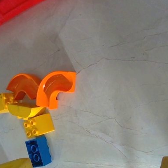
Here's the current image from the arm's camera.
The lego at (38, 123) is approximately 3.2 centimeters in width.
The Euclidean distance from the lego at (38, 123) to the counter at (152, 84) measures 19.1 centimeters.
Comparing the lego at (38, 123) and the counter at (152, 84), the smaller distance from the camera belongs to the counter.
